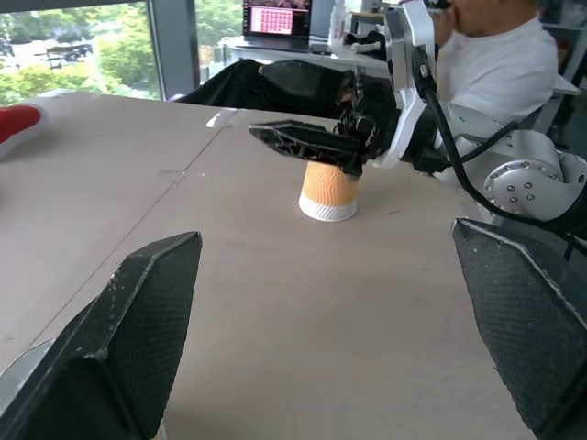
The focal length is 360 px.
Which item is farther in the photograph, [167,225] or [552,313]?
[167,225]

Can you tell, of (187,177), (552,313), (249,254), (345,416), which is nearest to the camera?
(552,313)

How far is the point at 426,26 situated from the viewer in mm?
234

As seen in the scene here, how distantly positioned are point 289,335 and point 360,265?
0.11m

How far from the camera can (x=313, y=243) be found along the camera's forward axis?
38.8cm

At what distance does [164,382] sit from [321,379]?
0.693 ft

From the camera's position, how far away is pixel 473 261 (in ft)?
0.30

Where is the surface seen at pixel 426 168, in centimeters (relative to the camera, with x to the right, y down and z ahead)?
(10.8, -4.4, 29.2)

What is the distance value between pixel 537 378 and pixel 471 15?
108.5cm

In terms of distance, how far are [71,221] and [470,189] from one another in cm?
39.9

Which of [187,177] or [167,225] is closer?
[167,225]

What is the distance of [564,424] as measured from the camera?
61 mm

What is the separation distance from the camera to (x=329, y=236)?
15.75 inches

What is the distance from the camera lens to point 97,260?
34.9 centimetres

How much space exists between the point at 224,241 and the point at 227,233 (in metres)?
0.01

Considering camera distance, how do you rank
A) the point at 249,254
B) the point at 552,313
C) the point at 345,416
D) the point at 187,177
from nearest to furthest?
the point at 552,313
the point at 345,416
the point at 249,254
the point at 187,177

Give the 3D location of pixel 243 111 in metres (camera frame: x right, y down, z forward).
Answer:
(-0.096, -0.216, 0.702)

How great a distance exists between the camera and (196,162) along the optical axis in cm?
52.5

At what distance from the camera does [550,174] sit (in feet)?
0.88

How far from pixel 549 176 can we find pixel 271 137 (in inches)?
8.46

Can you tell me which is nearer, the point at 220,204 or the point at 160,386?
the point at 160,386

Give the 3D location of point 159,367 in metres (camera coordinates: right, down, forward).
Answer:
(-0.027, 0.029, 0.072)

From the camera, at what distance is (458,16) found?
0.94 meters
